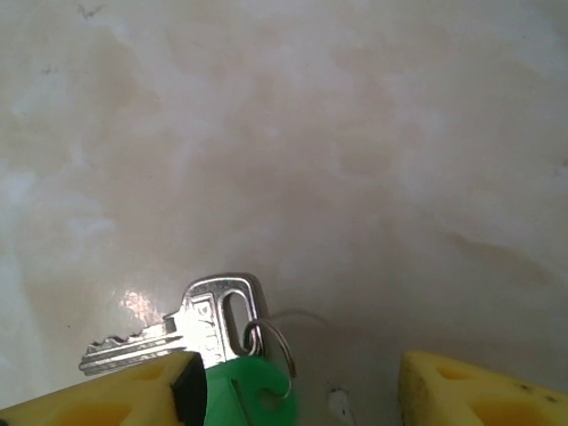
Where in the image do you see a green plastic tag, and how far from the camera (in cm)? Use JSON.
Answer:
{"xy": [247, 410], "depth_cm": 10.3}

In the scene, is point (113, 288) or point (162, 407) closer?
point (162, 407)

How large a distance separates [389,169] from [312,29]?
0.04 m

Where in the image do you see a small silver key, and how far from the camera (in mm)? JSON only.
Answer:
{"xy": [180, 330], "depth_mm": 112}

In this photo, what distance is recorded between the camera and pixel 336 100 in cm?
10.4

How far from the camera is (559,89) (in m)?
0.09

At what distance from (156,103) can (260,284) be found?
56 mm

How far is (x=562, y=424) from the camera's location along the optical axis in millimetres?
62

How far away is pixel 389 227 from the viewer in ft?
0.32

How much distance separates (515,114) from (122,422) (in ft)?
0.30

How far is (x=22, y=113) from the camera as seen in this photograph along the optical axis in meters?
0.13

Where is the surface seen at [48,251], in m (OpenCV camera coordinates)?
(-0.066, 0.011, 0.126)

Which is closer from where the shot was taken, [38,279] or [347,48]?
[347,48]

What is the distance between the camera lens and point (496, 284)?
0.09 metres

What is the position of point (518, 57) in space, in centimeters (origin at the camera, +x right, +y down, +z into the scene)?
(5.0, -3.3, 9.3)

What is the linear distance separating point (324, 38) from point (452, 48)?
3.0 cm

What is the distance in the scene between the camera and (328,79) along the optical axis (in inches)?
4.15

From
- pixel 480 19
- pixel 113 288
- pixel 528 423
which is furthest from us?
pixel 113 288

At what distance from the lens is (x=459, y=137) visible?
3.75 inches
